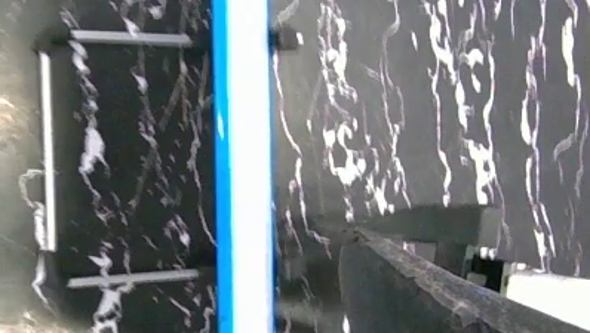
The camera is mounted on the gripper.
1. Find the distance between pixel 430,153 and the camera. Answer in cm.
52.3 cm
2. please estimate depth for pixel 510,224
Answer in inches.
22.4 in
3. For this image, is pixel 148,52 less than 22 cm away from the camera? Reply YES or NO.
NO
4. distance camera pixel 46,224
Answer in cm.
36.0 cm
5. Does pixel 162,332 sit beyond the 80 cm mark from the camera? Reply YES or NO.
NO
